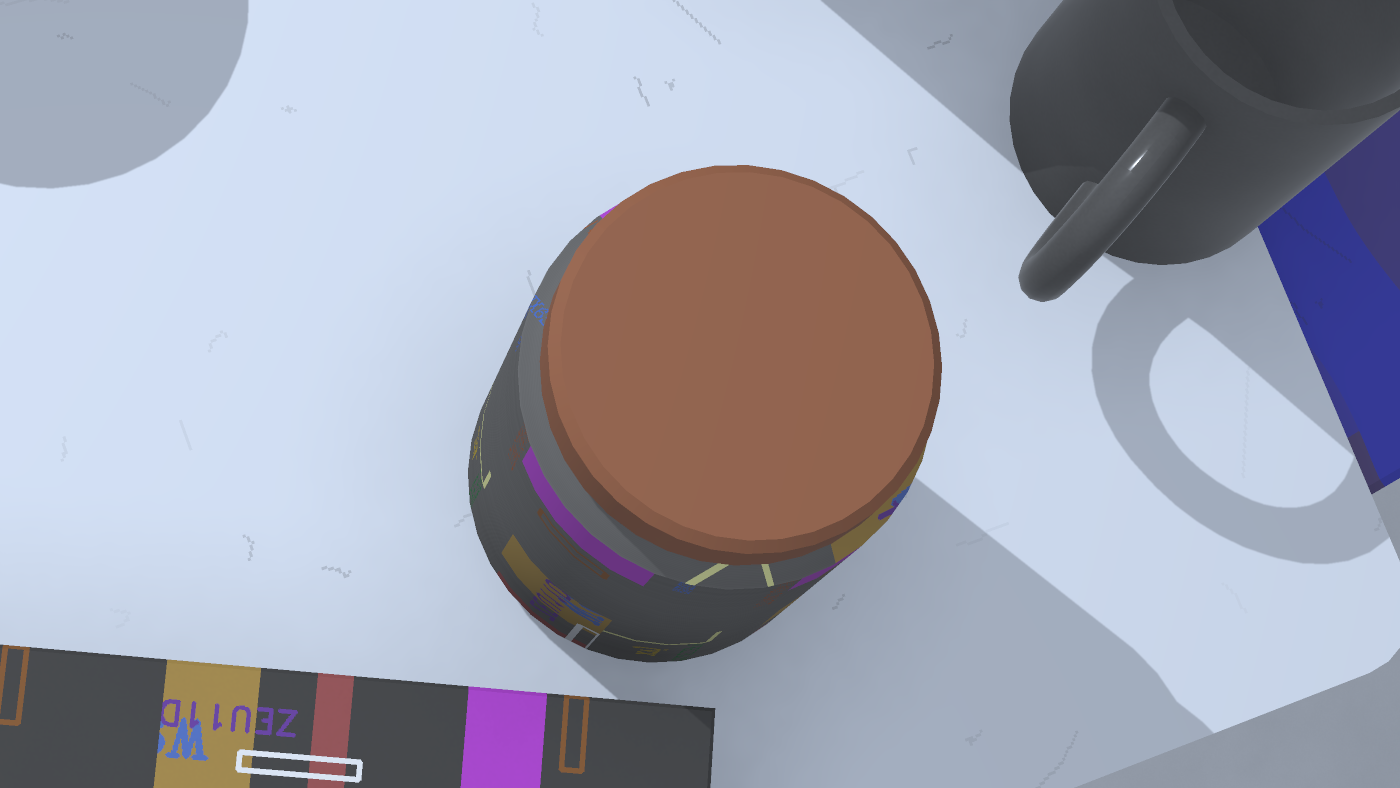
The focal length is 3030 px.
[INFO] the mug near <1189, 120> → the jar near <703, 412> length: 127 mm.
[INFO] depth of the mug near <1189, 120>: 593 mm.
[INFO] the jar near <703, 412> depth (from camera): 532 mm.
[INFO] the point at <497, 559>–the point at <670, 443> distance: 100 mm.
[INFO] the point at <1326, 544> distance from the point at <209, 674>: 249 mm.
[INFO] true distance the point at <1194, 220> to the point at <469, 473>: 163 mm.
